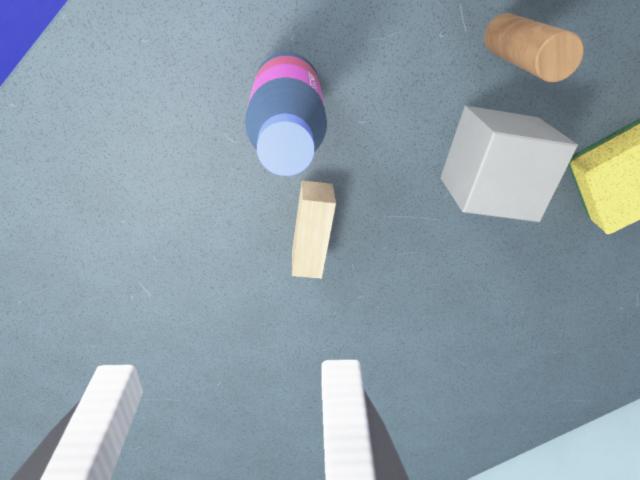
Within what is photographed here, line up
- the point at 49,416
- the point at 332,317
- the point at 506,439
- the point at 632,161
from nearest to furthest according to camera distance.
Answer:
the point at 632,161 → the point at 332,317 → the point at 49,416 → the point at 506,439

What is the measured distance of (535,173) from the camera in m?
0.33

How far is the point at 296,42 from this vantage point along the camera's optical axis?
332mm

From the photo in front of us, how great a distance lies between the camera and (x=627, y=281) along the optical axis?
474 mm

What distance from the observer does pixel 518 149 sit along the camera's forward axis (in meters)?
0.32

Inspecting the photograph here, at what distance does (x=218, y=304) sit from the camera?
462 mm

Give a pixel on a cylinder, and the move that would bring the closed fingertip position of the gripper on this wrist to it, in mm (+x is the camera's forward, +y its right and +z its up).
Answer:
(535, 46), offset (145, 150, 150)

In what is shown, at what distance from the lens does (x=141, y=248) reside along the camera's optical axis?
42.1 cm

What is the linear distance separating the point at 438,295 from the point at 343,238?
0.12m

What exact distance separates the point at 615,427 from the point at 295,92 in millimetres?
605

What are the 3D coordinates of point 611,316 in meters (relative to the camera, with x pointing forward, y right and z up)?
(0.500, 0.320, -0.084)

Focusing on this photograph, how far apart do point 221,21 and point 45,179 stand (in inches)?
7.81

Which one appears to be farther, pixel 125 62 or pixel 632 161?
pixel 632 161

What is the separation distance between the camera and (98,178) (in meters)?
0.38

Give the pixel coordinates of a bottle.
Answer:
(286, 113)

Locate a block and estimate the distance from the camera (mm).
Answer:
(312, 229), 377 mm

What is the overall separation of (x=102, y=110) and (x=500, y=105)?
0.31 metres

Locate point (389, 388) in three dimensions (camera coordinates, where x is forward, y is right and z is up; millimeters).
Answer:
(546, 83, -178)

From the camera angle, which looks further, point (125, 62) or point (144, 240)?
point (144, 240)

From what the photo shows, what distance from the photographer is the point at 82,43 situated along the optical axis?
0.33 meters
